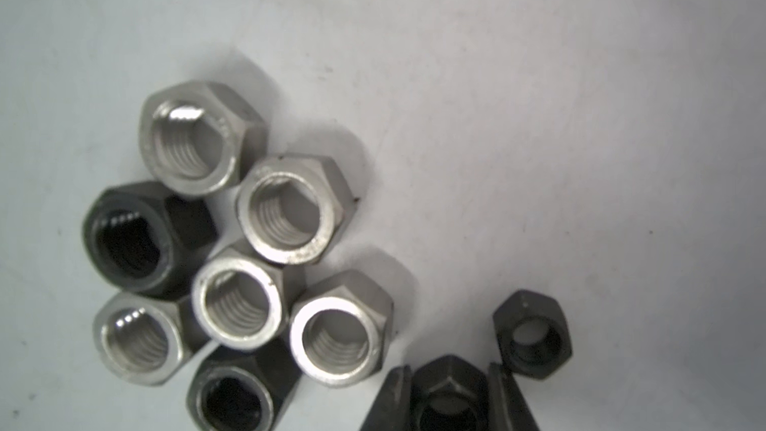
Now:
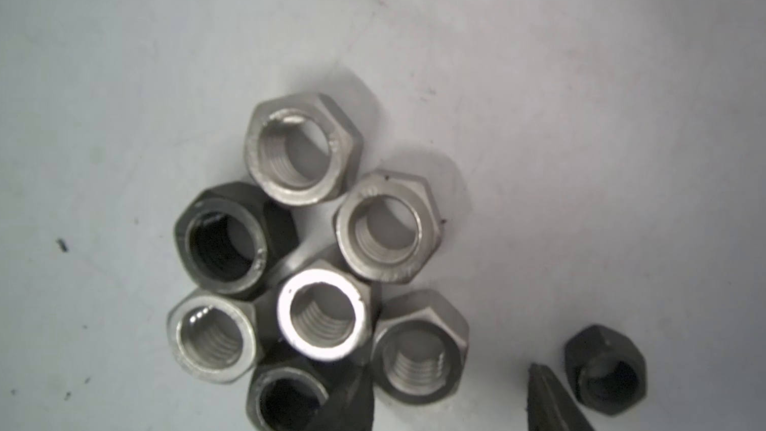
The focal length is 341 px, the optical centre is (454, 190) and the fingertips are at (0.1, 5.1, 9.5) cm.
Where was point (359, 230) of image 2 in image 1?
[266, 214]
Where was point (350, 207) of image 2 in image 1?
[248, 191]
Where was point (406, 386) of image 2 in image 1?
[331, 368]
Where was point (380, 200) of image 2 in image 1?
[287, 182]
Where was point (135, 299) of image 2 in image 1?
[68, 309]
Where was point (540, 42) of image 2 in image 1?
[429, 7]
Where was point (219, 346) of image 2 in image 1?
[151, 348]
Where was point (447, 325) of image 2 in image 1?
[363, 302]
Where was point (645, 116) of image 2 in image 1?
[543, 71]
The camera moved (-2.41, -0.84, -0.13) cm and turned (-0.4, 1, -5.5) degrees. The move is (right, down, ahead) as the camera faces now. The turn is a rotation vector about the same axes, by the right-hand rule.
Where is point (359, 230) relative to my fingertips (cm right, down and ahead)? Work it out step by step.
In image 1: (266, 214)
Lens distortion: small
With the camera's turn undone = (266, 214) rotated by (0.4, -1, 5.5) degrees = (257, 193)
Shift in x = 257 - 359 = -102 px
Pixels from centre = 257 - 454 = -197 px
Depth = (focal length * move right - pixels from centre * move ahead) / shift = (341 * (-2.41) - (-197) * (-0.13)) / (-102) = (-821.81 - 25.61) / (-102) = -847.42 / (-102) = 8.3 cm
Right of the camera = (x - centre x) * depth / focal length = (359 - 454) * 8.3 / 341 = -2.3 cm
Down from the camera = (y - centre y) * depth / focal length = (230 - 190) * 8.3 / 341 = 1.0 cm
Offset = (right, down, depth) - fingertips = (-2.3, 1.0, 8.3) - (0.1, 5.1, 9.5) = (-2.4, -4.1, -1.2) cm
Between the fingers? no
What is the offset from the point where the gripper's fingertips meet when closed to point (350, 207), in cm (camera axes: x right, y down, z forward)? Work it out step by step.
In image 1: (248, 191)
Lens distortion: small
With the camera's turn undone = (248, 191) rotated by (0.4, -1, 5.5) degrees = (241, 168)
Shift in x = 241 - 350 = -109 px
Pixels from centre = 241 - 454 = -213 px
Depth = (focal length * move right - pixels from centre * move ahead) / shift = (341 * (-2.41) - (-213) * (-0.13)) / (-109) = (-821.81 - 27.69) / (-109) = -849.5 / (-109) = 7.8 cm
Right of the camera = (x - centre x) * depth / focal length = (350 - 454) * 7.8 / 341 = -2.4 cm
Down from the camera = (y - centre y) * depth / focal length = (207 - 190) * 7.8 / 341 = 0.4 cm
Offset = (right, down, depth) - fingertips = (-2.4, 0.4, 7.8) - (0.1, 5.1, 9.5) = (-2.5, -4.7, -1.7) cm
Between the fingers? no
